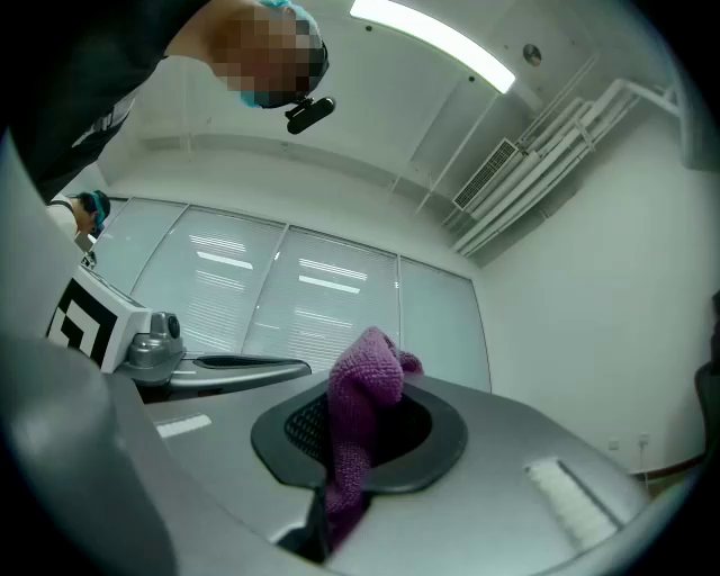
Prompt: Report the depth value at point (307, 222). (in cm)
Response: 145.8 centimetres

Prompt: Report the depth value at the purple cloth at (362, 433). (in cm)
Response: 6.5 centimetres

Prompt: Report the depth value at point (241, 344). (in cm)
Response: 89.2 centimetres

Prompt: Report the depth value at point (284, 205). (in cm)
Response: 146.6 centimetres

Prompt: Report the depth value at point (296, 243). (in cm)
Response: 134.7 centimetres

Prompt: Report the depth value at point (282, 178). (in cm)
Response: 162.7 centimetres

